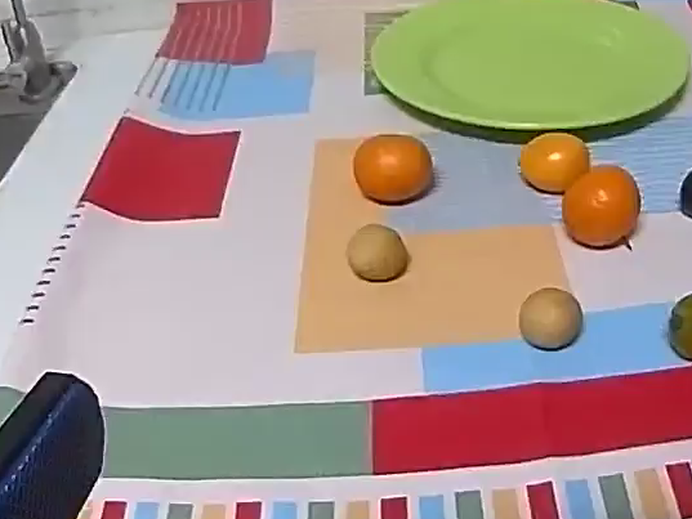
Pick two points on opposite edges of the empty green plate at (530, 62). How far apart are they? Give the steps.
Real span ≈ 21.8 cm
Edges: (369, 63), (690, 63)
Apparent span = 690 - 369 = 321 px
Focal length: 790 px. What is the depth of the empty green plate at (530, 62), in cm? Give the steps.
Depth = focal length × real span / apparent span = 790 × 21.8 / 321 = 53.7 cm
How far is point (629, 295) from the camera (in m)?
0.356
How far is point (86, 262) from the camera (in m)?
0.381
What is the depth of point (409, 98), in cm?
48.6
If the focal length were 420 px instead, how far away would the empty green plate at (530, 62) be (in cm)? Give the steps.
Depth = focal length × real span / apparent span = 420 × 21.8 / 321 = 28.5 cm
